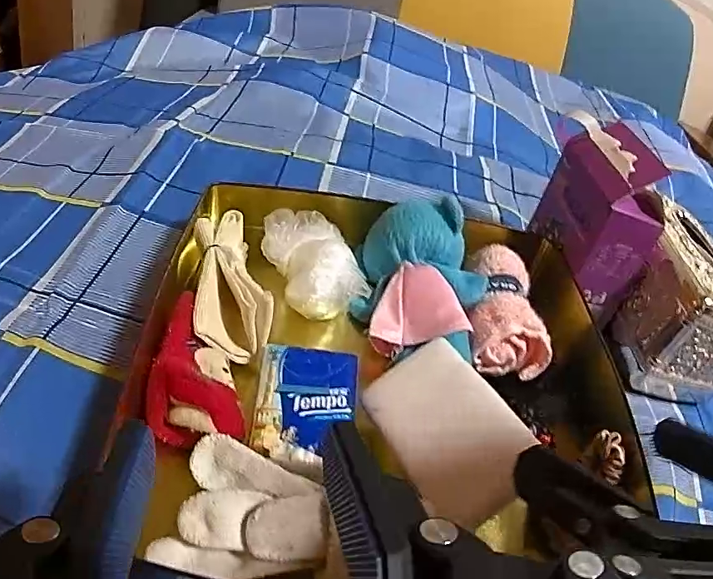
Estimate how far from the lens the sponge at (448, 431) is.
about 0.239 meters
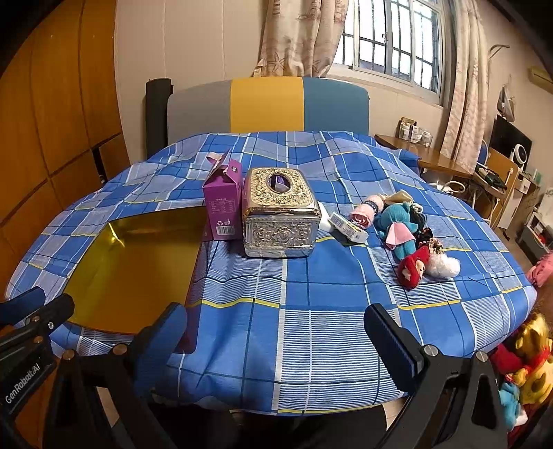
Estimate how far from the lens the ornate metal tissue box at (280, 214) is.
about 0.311 meters
